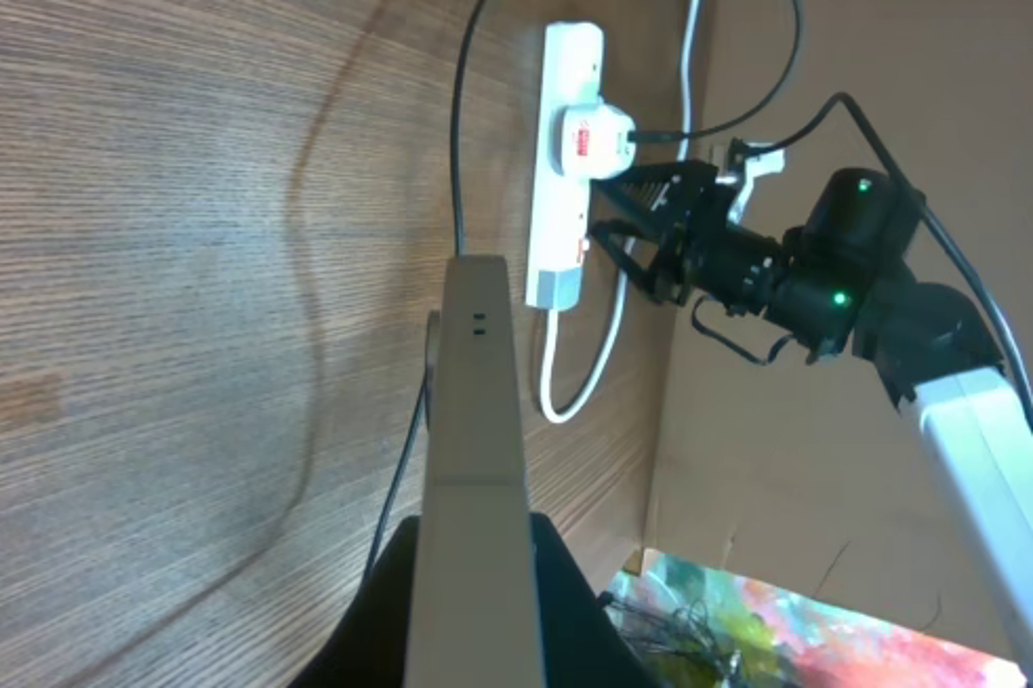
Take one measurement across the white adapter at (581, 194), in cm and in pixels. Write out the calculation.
Real span ≈ 20.2 cm
Opposite edges: (573, 305), (595, 26)
Span in the image = sqrt((595 - 573)^2 + (305 - 26)^2) = 280 px
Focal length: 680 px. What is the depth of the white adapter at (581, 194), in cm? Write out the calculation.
Depth = focal length * real span / span in the image = 680 * 20.2 / 280 = 49.1 cm
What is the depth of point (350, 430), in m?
0.36
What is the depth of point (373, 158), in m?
0.34
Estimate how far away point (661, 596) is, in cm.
247.6
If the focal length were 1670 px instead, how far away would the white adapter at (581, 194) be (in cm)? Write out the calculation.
Depth = focal length * real span / span in the image = 1670 * 20.2 / 280 = 120.5 cm
